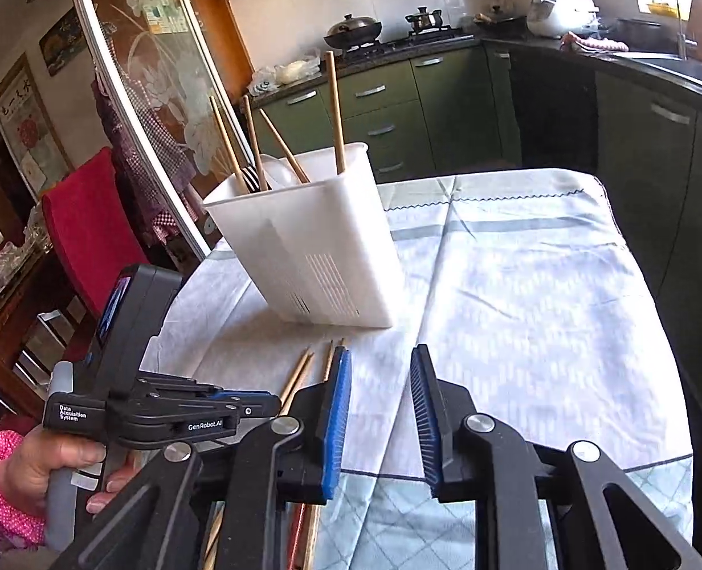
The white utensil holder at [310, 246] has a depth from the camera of 26.9 cm.
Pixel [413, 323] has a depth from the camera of 31.6 cm.
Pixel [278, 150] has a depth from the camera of 171.0 cm.
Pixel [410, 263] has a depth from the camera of 37.8 cm.
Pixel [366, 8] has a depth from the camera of 162.2 cm.
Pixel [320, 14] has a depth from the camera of 164.4 cm.
